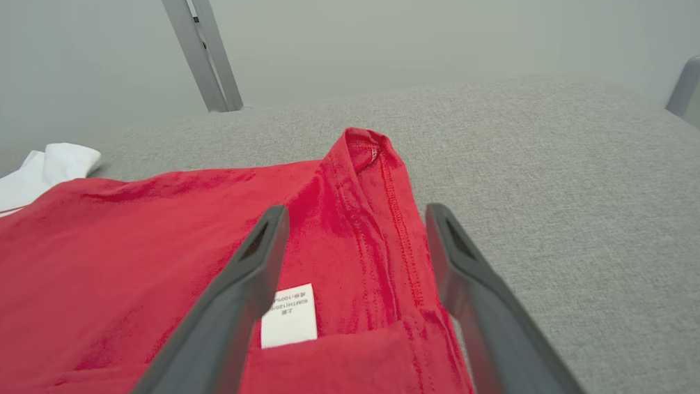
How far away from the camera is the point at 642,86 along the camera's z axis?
0.714 metres

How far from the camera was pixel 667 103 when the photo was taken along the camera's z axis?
0.741 m

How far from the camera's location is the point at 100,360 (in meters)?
0.161

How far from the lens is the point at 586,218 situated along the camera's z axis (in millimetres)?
216

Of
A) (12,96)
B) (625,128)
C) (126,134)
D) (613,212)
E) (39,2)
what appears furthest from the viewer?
(12,96)

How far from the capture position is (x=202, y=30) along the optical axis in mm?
616

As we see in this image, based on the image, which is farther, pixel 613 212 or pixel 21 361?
pixel 613 212

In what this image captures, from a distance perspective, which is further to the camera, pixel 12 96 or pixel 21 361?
pixel 12 96

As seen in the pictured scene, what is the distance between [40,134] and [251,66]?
20.44 inches

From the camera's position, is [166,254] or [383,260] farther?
[166,254]

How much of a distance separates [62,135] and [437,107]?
83.6 centimetres

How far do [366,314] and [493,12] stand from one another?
64.0 cm

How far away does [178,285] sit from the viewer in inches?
7.17

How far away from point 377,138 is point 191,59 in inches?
21.65

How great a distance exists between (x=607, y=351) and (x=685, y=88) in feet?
2.824

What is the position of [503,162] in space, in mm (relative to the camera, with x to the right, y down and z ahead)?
(118, -26, 265)

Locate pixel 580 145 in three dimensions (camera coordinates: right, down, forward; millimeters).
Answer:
(186, -41, 276)

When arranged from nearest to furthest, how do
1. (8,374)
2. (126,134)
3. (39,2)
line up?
(8,374) → (126,134) → (39,2)

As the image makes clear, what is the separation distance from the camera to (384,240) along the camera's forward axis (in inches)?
8.06

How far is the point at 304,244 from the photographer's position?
8.43 inches

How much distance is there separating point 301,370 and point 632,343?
0.155 m

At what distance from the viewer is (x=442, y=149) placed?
0.285 m

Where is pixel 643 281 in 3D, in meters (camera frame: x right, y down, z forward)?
(0.156, 0.045, 0.182)
